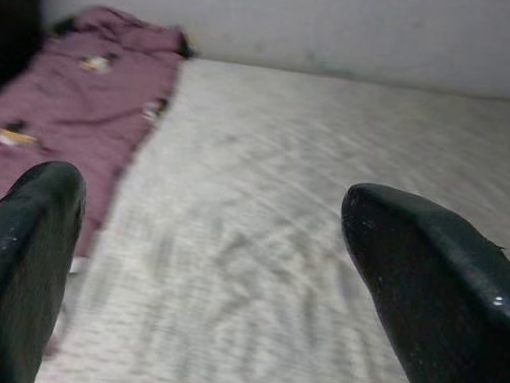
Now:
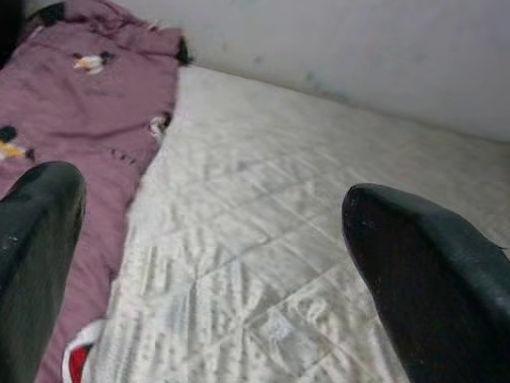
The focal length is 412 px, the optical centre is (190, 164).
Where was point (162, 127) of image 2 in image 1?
[158, 112]
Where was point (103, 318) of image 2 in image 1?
[86, 257]
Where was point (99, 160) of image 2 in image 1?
[95, 140]
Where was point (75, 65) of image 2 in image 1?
[82, 67]
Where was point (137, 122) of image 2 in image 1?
[132, 108]
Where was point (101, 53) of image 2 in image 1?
[108, 55]
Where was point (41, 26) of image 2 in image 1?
[52, 38]
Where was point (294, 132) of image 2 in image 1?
[289, 108]
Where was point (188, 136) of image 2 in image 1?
[182, 118]
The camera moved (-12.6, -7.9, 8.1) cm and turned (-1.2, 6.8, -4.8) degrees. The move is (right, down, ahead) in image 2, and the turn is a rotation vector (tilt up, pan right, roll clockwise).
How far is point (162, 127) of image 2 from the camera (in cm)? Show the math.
Match in image 1: (158, 112)
Lens distortion: small
Corrected for the turn = (158, 112) rotated by (1.2, -6.8, 4.8) degrees = (113, 98)
Shift in x = 113 - 162 = -49 px
Pixels from centre = 113 - 190 = -77 px
Depth = (focal length * move right - pixels from centre * move ahead) / shift = (412 * (-12.6) - (-77) * 8.1) / (-49) = (-5191.2 - (-623.7)) / (-49) = -4567.5 / (-49) = 93.2 cm
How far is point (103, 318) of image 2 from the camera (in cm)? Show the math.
Match in image 1: (86, 257)
Lens distortion: small
Corrected for the turn = (86, 257) rotated by (1.2, -6.8, 4.8) degrees = (25, 240)
Shift in x = 25 - 103 = -78 px
Pixels from centre = 25 - 190 = -165 px
Depth = (focal length * move right - pixels from centre * move ahead) / shift = (412 * (-12.6) - (-165) * 8.1) / (-78) = (-5191.2 - (-1336.5)) / (-78) = -3854.7 / (-78) = 49.4 cm
